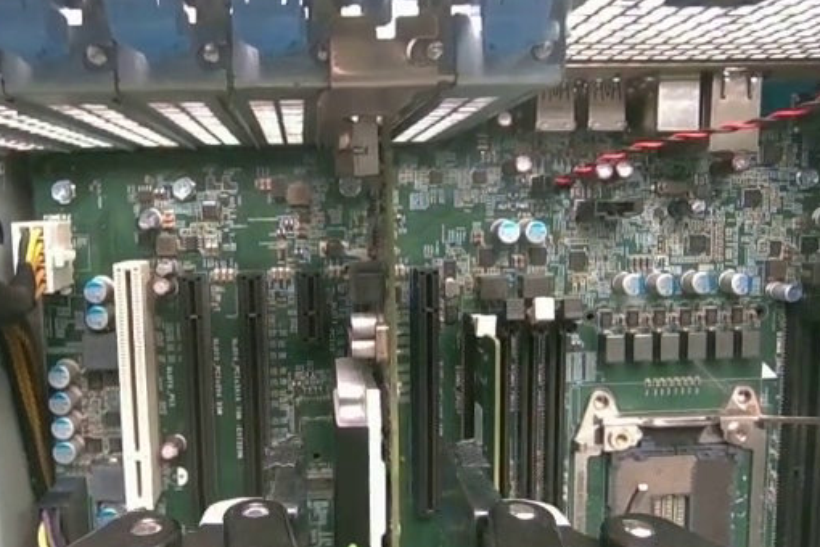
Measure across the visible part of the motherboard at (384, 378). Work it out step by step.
Physical span: about 27.2 cm
Endpoints: (52, 408), (786, 344)
Span in the image = sqrt((786 - 52)^2 + (408 - 344)^2) = 737 px
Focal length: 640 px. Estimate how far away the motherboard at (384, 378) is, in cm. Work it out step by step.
Distance = focal length * physical span / span in the image = 640 * 27.2 / 737 = 23.6 cm
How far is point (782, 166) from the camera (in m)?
0.233
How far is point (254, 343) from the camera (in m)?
0.224
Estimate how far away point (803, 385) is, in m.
0.239
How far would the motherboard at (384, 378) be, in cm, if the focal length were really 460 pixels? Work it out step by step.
Distance = focal length * physical span / span in the image = 460 * 27.2 / 737 = 17.0 cm
